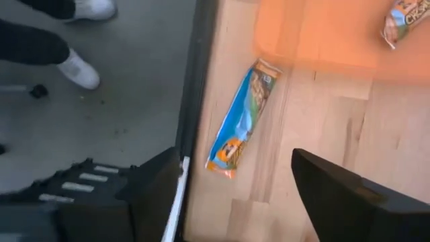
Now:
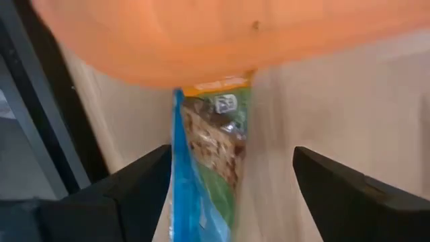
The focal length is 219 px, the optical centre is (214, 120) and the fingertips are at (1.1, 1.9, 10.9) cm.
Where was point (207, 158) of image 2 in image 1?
[254, 92]
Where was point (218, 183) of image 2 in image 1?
[254, 103]
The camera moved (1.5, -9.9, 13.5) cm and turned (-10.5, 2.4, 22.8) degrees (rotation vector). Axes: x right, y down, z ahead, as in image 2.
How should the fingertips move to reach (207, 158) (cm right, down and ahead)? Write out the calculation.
Same point in image 1: (254, 92)
Lens distortion: small
With the camera's turn undone = (254, 92) rotated by (10.5, -2.4, -22.8) degrees = (224, 39)
Shift in y = 39 − 158 = -119 px
Pixels from centre = 39 − 120 = -81 px
Depth = (focal length × move down − pixels from centre × move ahead) / shift = (219 × (-9.9) − (-81) × 13.5) / (-119) = (-2168.1 − (-1093.5)) / (-119) = -1074.6 / (-119) = 9.0 cm
Right of the camera = (x − centre x) × depth / focal length = (207 − 214) × 9.0 / 219 = -0.3 cm
Down from the camera = (y − centre y) × depth / focal length = (158 − 120) × 9.0 / 219 = 1.6 cm
From the fingertips = (right, down, depth) − fingertips = (-0.3, 1.6, 9.0) − (1.1, 1.9, 10.9) = (-1.4, -0.3, -1.9) cm
Would the fingertips close on that exact spot? yes
